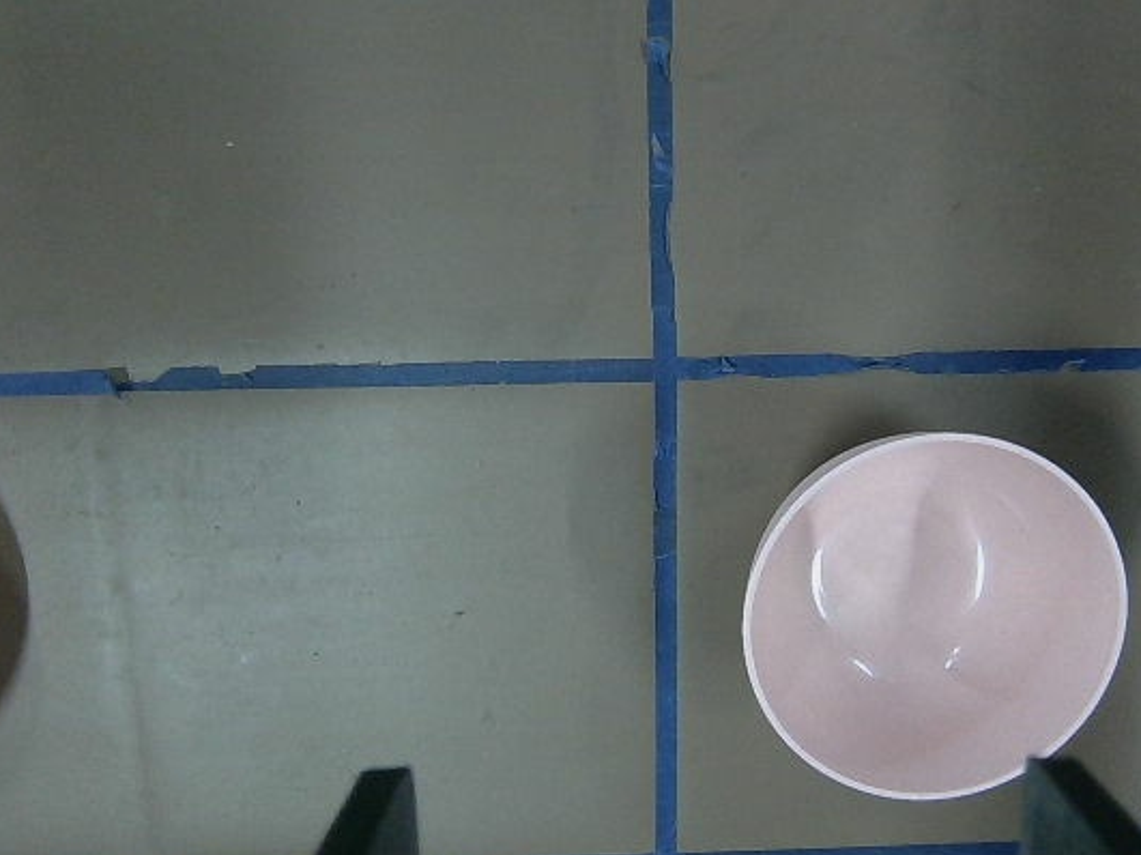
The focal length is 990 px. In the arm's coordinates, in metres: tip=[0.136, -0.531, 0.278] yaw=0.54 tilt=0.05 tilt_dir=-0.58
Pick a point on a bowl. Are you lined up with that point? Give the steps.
Bowl: at (937, 596)
Going straight down, the gripper lands at: (653, 471)
Gap right in the picture ≈ 0.126 m
Gap up in the picture ≈ -0.059 m
Picture right, in the arm's axes = (cos(yaw), sin(yaw)) = (cos(0.54), sin(0.54)) = (0.858, 0.514)
Picture up, in the arm's axes = (-sin(yaw), cos(yaw)) = (-0.514, 0.858)
Move = gap right × picture right + gap up × picture up = 0.126 × (0.858, 0.514) + (-0.059) × (-0.514, 0.858) = (0.138, 0.014) m
Target = tip + move = (0.136, -0.531) + (0.138, 0.014) = (0.274, -0.517) m
Distance to move = √(0.138² + 0.014²) = 0.139 m
Lined up (within 0.02 m)? 0.139 ≥ 0.02, so no
